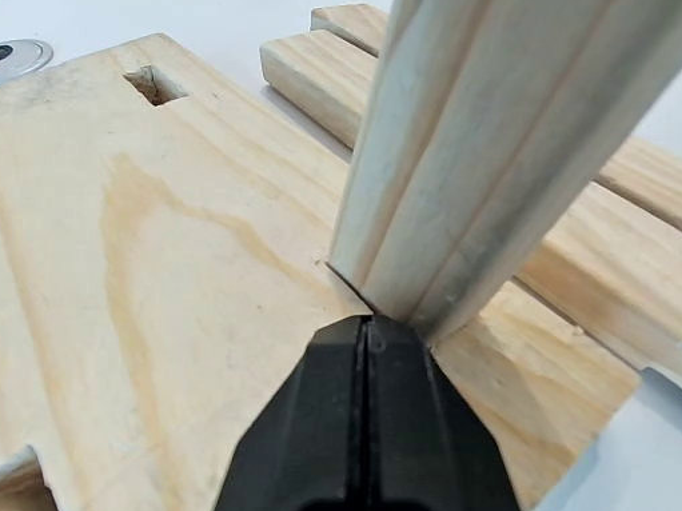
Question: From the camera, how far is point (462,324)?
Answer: Roughly 9.6 cm.

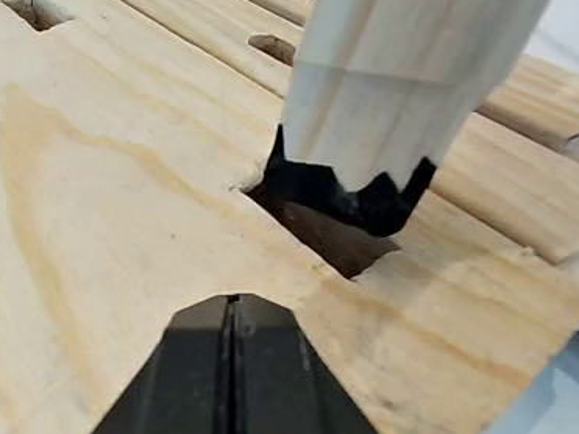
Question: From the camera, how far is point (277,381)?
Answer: Roughly 6.6 cm.

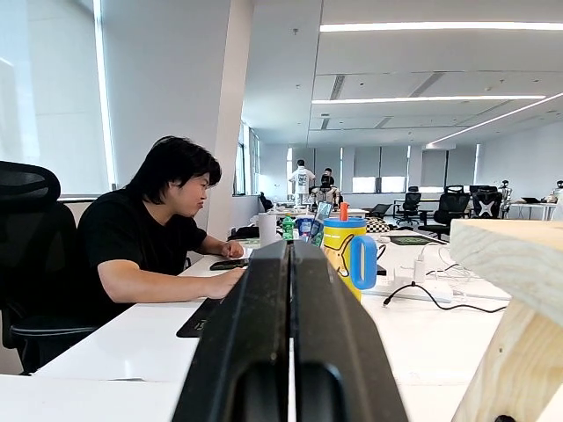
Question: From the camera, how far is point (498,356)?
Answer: Roughly 14.4 cm.

